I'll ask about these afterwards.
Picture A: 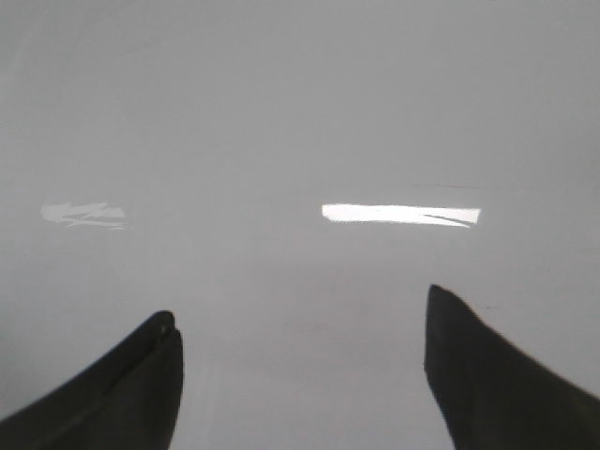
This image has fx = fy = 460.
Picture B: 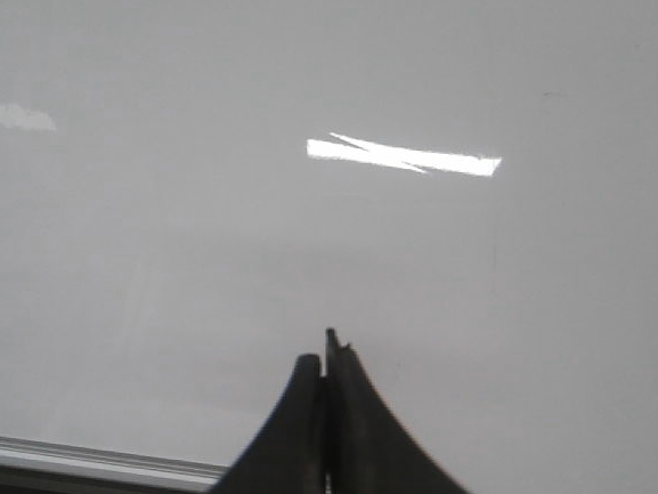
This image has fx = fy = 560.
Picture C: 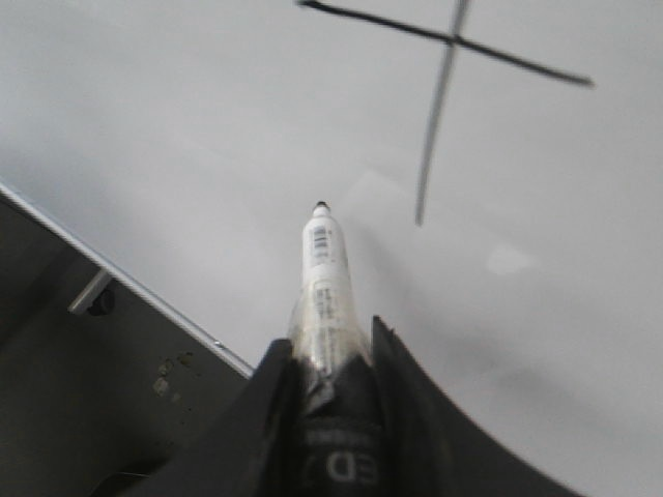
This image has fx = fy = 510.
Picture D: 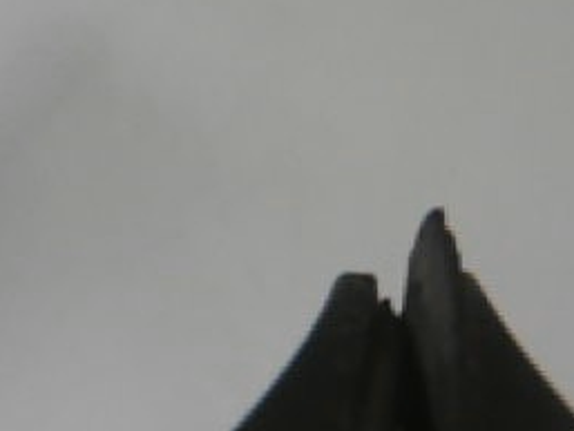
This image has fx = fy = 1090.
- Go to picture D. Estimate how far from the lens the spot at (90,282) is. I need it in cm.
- Relative to the camera, the spot at (90,282) sits at a depth of 44.4 cm.
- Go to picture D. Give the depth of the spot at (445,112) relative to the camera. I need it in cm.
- The camera sees the spot at (445,112) at a depth of 44.5 cm.
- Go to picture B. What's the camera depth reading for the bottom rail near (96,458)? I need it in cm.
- In camera coordinates, the bottom rail near (96,458) has a depth of 35.7 cm.
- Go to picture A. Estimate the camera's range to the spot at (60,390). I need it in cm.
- The estimated depth of the spot at (60,390) from the camera is 7.9 cm.
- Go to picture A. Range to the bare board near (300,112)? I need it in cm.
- Measured from the camera, the bare board near (300,112) is 40.9 cm away.
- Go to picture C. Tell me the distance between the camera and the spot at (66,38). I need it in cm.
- The z-distance from the camera to the spot at (66,38) is 32.9 cm.
